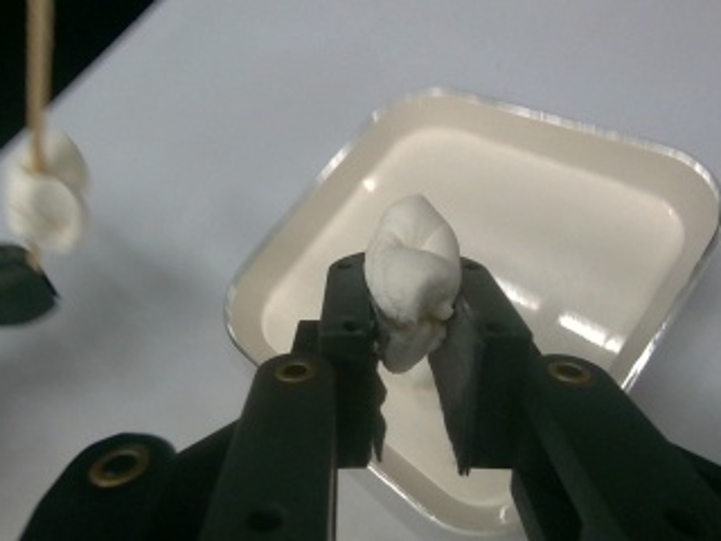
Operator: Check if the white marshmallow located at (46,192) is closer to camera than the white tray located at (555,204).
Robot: Yes.
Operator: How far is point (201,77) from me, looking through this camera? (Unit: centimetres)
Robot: 35.2 cm.
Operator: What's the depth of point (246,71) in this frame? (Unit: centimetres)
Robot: 33.5 cm.
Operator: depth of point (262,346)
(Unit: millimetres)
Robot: 209 mm.
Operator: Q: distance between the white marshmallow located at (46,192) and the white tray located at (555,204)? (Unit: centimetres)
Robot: 17.8 cm.
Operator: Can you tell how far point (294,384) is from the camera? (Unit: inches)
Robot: 2.7 in.
